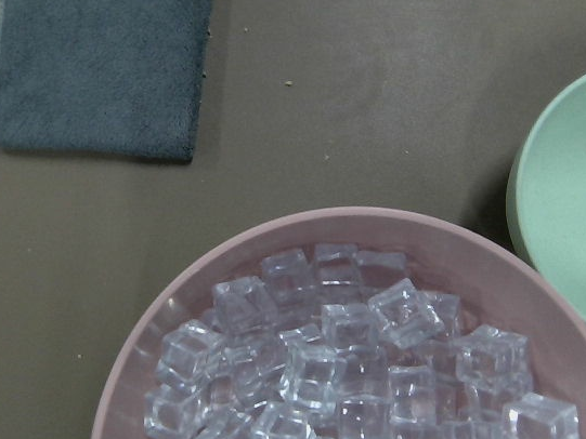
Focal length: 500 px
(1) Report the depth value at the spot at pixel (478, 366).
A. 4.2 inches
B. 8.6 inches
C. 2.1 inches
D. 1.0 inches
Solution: B
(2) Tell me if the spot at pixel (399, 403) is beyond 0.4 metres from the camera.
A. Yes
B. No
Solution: B
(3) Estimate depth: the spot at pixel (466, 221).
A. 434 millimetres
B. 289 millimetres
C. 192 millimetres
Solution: B
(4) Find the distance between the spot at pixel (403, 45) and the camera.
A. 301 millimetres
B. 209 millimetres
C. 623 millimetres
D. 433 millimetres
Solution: A
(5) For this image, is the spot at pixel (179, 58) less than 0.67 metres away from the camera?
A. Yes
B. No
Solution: A
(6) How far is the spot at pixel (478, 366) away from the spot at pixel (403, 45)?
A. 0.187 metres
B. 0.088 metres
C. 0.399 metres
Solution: A
